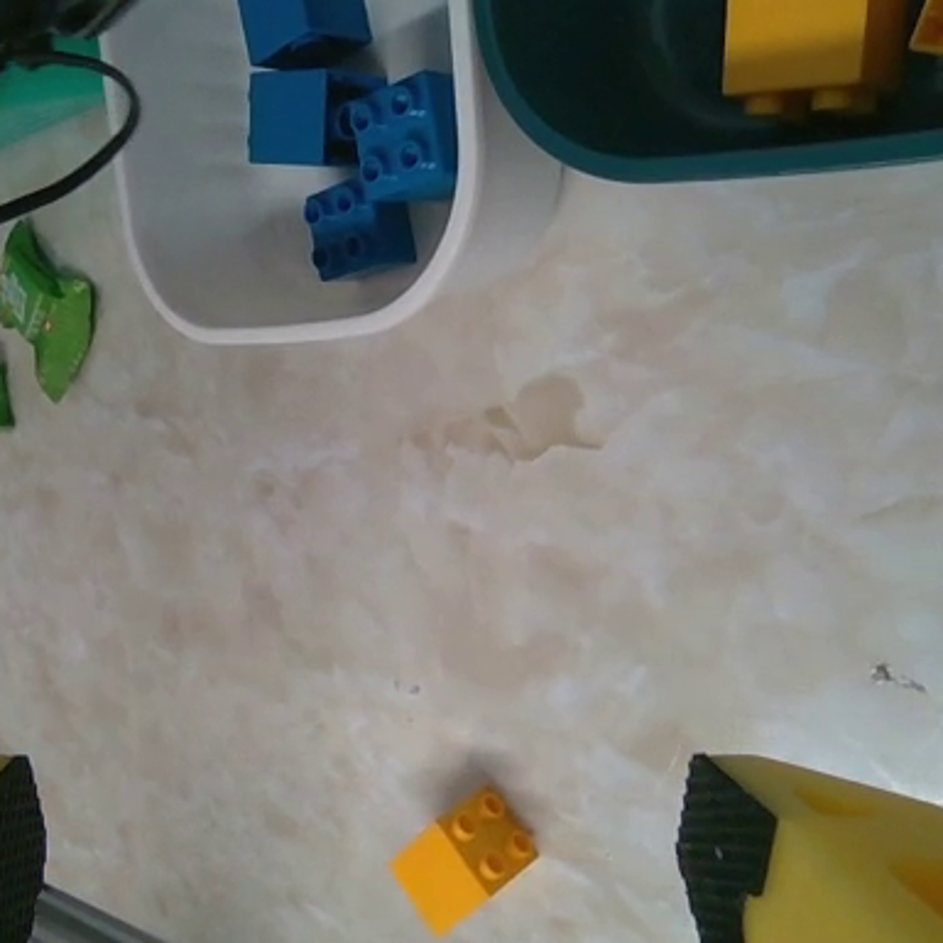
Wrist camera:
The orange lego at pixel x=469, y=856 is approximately 30 millimetres in width.
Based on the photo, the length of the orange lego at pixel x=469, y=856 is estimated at 49 millimetres.
